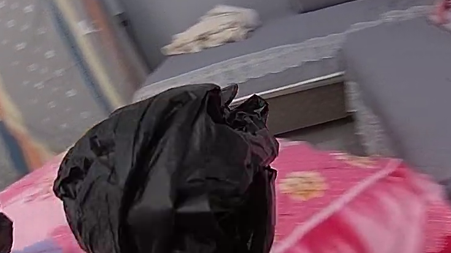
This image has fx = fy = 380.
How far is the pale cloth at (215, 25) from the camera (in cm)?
212.5
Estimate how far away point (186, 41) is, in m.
2.019
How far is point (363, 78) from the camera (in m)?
1.011
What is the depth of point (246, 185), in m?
0.079
